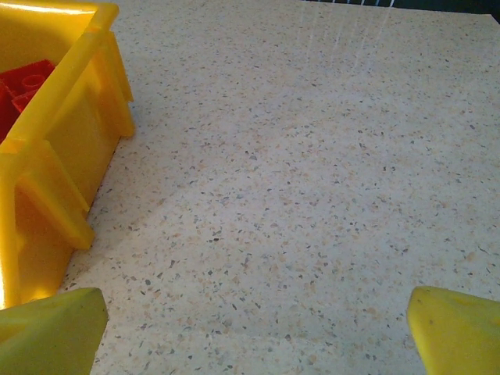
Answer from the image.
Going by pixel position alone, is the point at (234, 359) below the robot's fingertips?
yes
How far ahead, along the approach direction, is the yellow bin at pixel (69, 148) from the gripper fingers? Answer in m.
0.079 m
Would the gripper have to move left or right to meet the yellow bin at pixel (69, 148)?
left
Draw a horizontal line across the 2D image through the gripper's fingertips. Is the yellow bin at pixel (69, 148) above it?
yes
